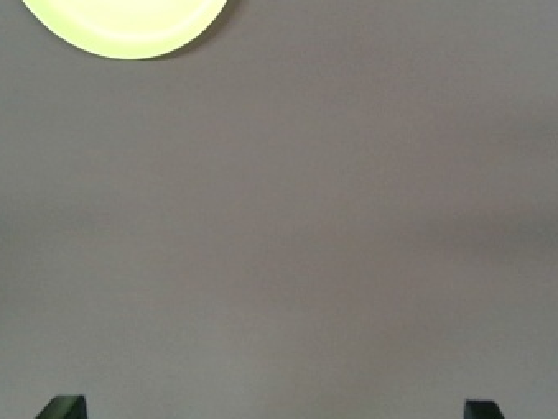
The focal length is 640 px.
Query: is the camera less than 130 cm away from point column 351, row 283
Result: Yes
Query: distance from camera to point column 537, row 244 (centimetres)? Roughly is fine.
Result: 58 cm
Query: How far off is point column 275, row 184 from whoever took this picture (centimetres)? Roughly is fine.
Result: 57 cm
Query: Determine whether point column 341, row 117 is located at a distance greater than 40 cm from the camera.
Result: Yes
Query: i need the depth for point column 48, row 222
Answer in centimetres. Roughly is fine.
Result: 60 cm
